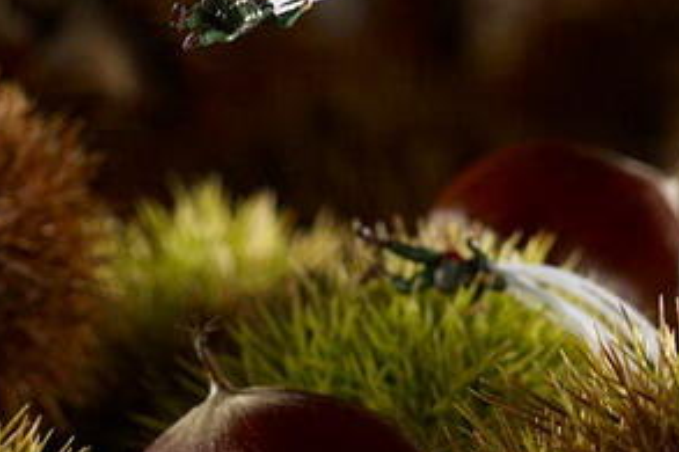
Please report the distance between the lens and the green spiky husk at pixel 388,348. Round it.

35cm

